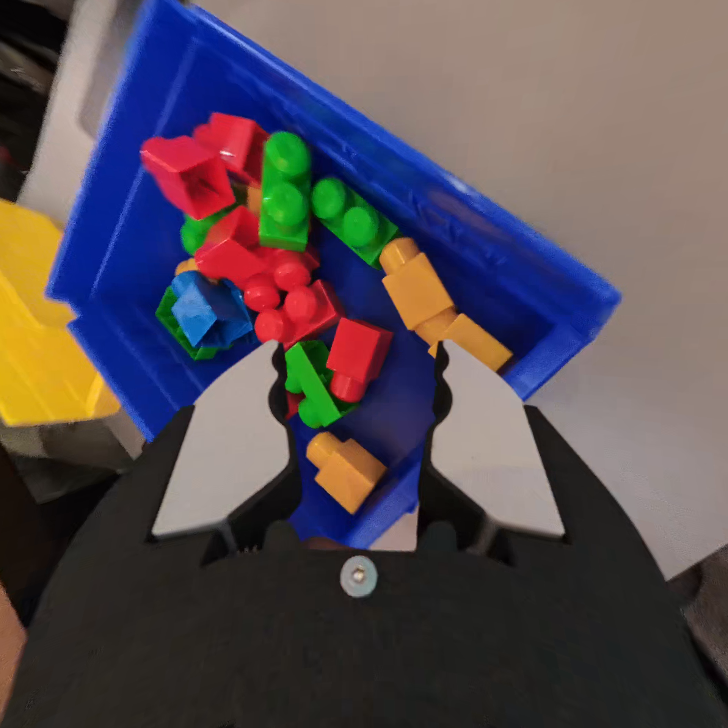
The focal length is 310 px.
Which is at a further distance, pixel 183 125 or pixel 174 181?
pixel 183 125

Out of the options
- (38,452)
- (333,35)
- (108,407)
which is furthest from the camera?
(38,452)

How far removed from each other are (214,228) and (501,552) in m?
0.247

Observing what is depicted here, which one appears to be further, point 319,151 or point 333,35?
point 333,35

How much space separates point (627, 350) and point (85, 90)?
60.1 centimetres

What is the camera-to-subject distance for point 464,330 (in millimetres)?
181

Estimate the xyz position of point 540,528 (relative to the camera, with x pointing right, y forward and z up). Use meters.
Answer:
(0.034, 0.060, -0.032)

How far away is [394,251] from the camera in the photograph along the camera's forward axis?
0.196 metres

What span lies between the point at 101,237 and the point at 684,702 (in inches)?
13.16

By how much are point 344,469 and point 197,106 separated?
0.273 m

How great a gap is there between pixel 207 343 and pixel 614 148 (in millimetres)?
291

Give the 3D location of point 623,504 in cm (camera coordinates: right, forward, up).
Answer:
(15.8, 18.6, -8.6)

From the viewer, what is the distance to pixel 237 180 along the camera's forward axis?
0.768 ft

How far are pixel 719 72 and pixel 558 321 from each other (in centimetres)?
15.6

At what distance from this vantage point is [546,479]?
0.068 meters

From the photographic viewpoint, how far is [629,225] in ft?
0.574

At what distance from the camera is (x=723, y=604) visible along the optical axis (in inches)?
21.83

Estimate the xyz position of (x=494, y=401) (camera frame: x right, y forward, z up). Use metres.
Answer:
(0.039, 0.091, -0.011)

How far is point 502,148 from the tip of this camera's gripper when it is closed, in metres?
0.167

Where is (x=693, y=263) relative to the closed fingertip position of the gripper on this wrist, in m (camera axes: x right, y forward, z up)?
(0.180, 0.022, 0.045)

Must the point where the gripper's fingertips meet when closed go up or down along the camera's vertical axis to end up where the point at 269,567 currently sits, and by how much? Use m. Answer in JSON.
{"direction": "down", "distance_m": 0.043}

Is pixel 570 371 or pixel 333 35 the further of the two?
pixel 333 35

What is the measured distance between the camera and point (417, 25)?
0.213 metres

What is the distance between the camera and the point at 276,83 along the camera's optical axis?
157 millimetres

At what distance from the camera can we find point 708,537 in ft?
0.563

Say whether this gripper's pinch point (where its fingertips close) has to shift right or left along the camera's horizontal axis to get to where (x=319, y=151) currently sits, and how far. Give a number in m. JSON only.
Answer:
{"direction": "left", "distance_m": 0.027}

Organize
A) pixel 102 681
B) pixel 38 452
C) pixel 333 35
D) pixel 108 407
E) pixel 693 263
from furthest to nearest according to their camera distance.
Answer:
1. pixel 38 452
2. pixel 108 407
3. pixel 333 35
4. pixel 693 263
5. pixel 102 681
